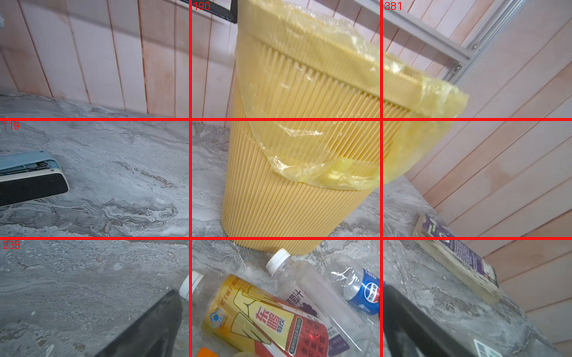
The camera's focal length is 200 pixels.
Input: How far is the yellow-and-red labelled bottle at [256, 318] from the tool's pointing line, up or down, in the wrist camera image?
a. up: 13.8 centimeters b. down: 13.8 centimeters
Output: b
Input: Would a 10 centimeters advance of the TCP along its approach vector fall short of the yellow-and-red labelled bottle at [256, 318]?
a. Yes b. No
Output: b
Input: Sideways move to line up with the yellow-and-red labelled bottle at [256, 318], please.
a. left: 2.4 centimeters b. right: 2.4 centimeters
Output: a
